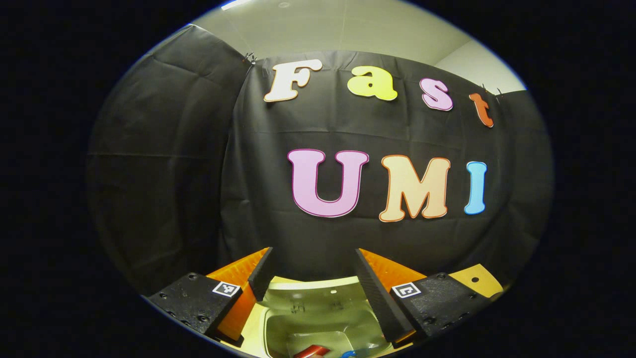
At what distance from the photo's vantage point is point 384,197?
55.0 centimetres

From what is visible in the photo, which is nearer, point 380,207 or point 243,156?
point 380,207

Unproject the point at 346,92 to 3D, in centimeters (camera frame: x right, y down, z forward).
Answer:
(12.0, -42.0, 55.3)

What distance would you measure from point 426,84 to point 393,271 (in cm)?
86.4

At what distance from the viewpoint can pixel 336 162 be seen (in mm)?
571

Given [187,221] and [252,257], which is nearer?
[252,257]

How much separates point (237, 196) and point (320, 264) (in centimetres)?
50.0

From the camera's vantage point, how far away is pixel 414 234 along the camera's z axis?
530mm

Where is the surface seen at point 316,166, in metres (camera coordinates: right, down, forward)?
(-0.005, -0.059, 0.580)

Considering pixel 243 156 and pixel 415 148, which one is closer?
pixel 415 148

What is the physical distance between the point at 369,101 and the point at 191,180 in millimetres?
771

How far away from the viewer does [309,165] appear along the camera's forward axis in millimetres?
584

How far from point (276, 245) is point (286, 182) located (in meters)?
0.33

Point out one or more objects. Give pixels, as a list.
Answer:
- lid (310, 290)
- table (480, 278)
- red pop can (310, 352)

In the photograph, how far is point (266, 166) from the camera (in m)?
0.61

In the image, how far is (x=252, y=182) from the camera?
0.62m

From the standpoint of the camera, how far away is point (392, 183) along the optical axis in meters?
0.54

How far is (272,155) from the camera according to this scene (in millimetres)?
603
